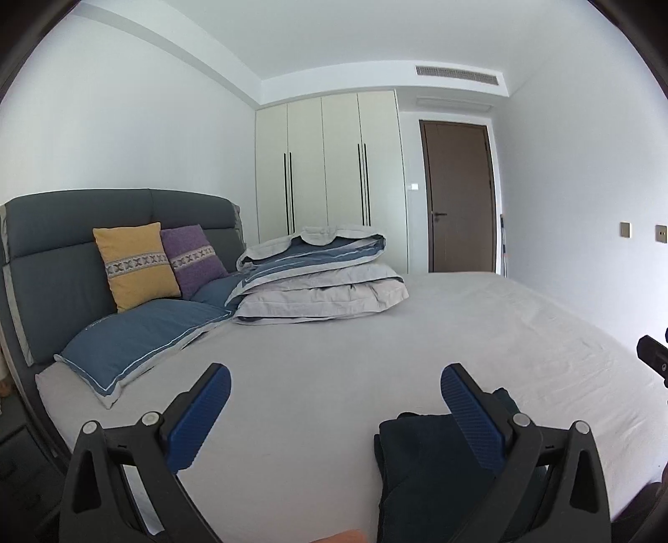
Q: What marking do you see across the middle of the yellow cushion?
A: A pale band with a dark woven-looking pattern runs across it.
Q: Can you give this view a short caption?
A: A robot's gripper reaches over a bed in a white-walled bedroom with tall pale wardrobes.
Q: In terms of distance to the camera, which is greater: the point at [223, 261] or the point at [490, 204]?
A: point at [490, 204]
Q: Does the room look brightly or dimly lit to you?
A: Brightly and fairly evenly lit
